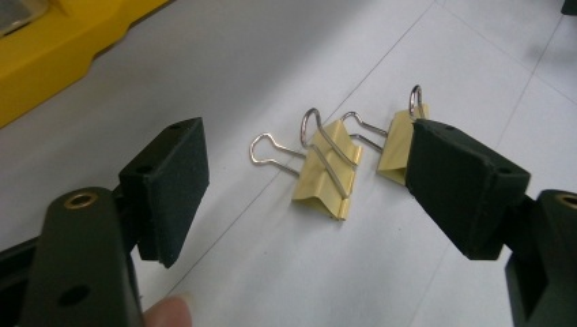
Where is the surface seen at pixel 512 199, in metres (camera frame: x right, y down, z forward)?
(0.057, 0.009, 0.074)

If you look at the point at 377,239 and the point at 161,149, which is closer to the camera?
the point at 161,149

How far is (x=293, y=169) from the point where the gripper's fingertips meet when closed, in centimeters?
4.3

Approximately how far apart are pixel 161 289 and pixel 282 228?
0.056m

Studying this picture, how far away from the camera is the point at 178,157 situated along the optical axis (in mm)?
87

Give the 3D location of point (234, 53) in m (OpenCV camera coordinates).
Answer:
(-0.031, -0.063, 0.170)

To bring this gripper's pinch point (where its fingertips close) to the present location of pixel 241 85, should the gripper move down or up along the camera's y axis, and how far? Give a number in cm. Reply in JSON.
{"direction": "up", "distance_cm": 3.9}

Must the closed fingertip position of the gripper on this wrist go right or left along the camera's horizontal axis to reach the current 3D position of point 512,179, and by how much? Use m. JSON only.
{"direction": "right", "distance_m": 0.050}

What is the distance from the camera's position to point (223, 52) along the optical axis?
168 mm

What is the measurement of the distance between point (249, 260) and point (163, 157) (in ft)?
0.225

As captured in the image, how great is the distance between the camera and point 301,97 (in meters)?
0.168

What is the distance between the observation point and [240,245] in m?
0.132

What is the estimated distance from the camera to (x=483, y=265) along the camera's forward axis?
15.4 cm

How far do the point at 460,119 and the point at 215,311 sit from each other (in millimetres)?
180

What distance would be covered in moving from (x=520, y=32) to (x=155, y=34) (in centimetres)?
27.7

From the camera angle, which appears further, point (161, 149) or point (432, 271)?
point (432, 271)

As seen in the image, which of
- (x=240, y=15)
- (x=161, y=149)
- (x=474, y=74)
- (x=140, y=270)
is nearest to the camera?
(x=161, y=149)

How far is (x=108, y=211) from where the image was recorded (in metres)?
0.068

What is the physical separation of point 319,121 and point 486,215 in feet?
0.311

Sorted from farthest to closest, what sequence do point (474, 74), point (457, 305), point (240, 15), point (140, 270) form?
point (474, 74)
point (240, 15)
point (457, 305)
point (140, 270)

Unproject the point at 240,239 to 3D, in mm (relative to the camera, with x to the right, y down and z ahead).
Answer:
(-22, 34, 133)

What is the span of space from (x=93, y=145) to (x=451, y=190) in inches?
5.78

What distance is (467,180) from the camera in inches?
3.19

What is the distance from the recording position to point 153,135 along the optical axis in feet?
0.466

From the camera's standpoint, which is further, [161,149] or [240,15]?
[240,15]

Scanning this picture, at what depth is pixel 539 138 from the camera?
198 mm

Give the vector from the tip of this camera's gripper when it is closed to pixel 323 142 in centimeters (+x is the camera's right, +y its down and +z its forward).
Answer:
(1.2, -0.5, 3.2)
